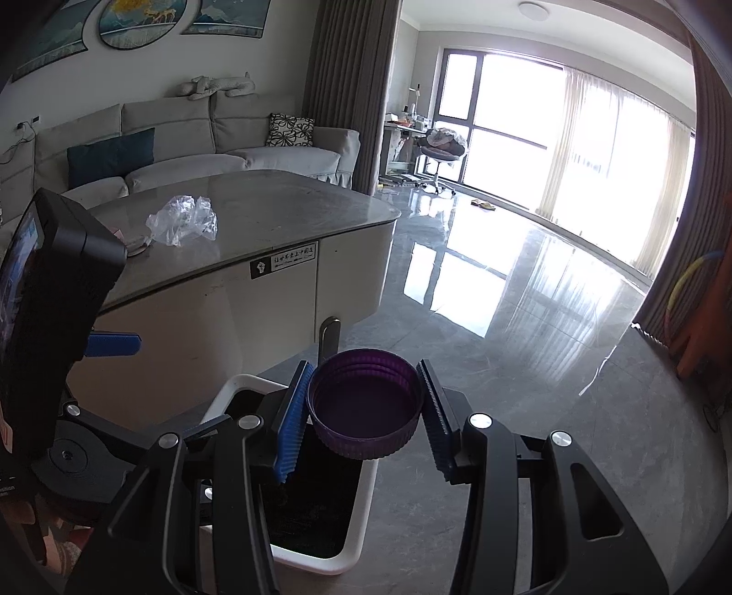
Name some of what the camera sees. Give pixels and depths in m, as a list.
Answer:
- sofa (183,142): 1.443 m
- purple lid (366,414): 0.109 m

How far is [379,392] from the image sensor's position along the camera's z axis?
0.117 meters

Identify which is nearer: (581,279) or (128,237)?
(128,237)

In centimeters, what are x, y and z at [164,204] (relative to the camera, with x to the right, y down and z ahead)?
(-47.5, -22.8, 50.9)

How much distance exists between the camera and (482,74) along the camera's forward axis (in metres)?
2.610

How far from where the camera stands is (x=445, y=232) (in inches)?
73.19

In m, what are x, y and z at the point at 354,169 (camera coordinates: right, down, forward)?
(-0.098, -1.134, 2.244)

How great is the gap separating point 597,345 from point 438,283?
848 millimetres

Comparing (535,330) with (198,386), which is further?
(535,330)

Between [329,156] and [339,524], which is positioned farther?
[329,156]

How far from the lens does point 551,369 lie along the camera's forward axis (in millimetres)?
816

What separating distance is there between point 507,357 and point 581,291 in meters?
1.123

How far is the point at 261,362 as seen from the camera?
0.468m

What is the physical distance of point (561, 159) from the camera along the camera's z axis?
7.936ft

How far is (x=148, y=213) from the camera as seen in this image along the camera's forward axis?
453 millimetres

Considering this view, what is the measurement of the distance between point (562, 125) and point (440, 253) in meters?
2.704

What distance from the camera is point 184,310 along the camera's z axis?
307 millimetres

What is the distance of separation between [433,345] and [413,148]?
3.439m
